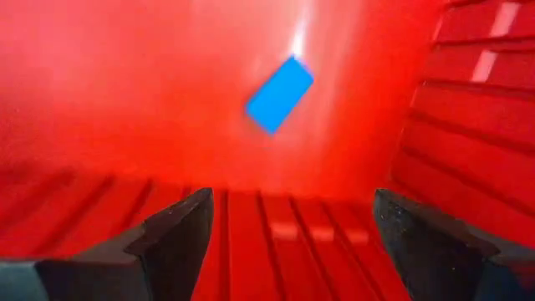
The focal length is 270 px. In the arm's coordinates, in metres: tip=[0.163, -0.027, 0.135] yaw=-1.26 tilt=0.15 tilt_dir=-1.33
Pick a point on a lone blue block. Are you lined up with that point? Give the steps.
Lone blue block: pixel (280, 94)
Spot straight below the gripper: (259, 122)
Gap right in the image ≈ 0.019 m
Gap up in the image ≈ 0.022 m
Image right, in the arm's axes = (cos(yaw), sin(yaw)) = (cos(-1.26), sin(-1.26)) = (0.306, -0.952)
Image up, in the arm's axes = (-sin(yaw), cos(yaw)) = (0.952, 0.306)
Move = gap right × image right + gap up × image up = 0.019 × (0.306, -0.952) + 0.022 × (0.952, 0.306) = (0.027, -0.011) m
New position = tip + move = (0.163, -0.027) + (0.027, -0.011) = (0.190, -0.038) m
Distance to move = √(0.027² + (-0.011)²) = 0.029 m
Lined up (within 0.02 m)? 0.029 ≥ 0.02, so no
